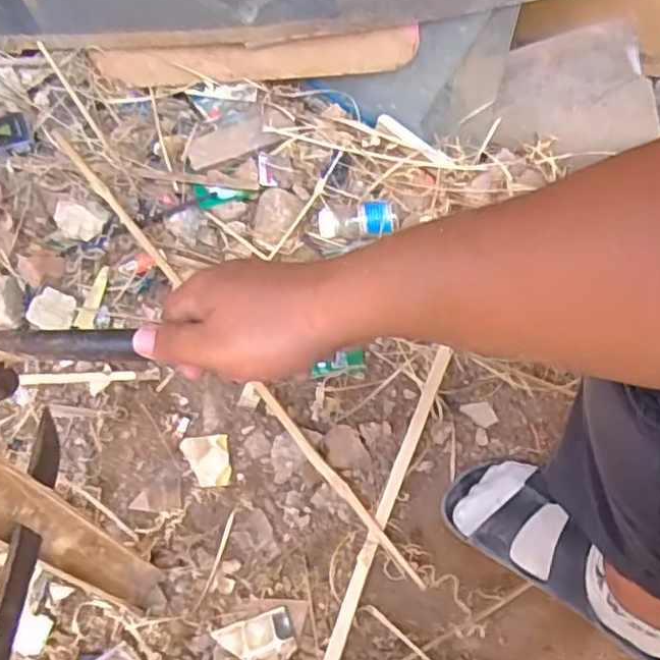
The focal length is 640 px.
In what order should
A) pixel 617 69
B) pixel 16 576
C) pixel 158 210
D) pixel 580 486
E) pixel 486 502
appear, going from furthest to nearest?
pixel 158 210 → pixel 617 69 → pixel 486 502 → pixel 580 486 → pixel 16 576

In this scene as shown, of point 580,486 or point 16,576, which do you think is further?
point 580,486

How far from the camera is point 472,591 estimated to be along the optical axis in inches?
24.74

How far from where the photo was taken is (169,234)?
2.719 ft

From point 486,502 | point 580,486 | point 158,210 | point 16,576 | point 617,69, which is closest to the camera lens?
point 16,576

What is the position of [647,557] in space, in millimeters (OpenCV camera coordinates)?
(234, 168, 465)

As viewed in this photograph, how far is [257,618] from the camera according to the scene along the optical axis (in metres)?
0.611

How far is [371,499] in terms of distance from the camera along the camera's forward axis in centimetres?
65.6

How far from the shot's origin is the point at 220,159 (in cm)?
82.6

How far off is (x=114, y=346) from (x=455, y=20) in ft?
1.823

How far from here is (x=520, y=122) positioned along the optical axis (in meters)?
0.812

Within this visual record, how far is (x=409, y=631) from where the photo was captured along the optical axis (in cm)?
61.4

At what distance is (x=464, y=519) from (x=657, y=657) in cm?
20.1

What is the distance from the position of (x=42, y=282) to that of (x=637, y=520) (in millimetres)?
693

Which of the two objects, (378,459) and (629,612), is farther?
(378,459)

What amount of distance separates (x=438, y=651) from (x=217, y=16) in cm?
73.8

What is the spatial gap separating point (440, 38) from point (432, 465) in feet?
1.588

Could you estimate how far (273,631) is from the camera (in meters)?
0.600

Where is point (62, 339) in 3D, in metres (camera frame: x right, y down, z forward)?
(-0.157, 0.006, 0.386)

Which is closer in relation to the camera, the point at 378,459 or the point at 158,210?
the point at 378,459

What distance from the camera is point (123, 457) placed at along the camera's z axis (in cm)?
71.7

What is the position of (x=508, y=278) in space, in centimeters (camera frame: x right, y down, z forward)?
(7.7, -2.2, 27.2)

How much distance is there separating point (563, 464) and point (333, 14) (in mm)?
543
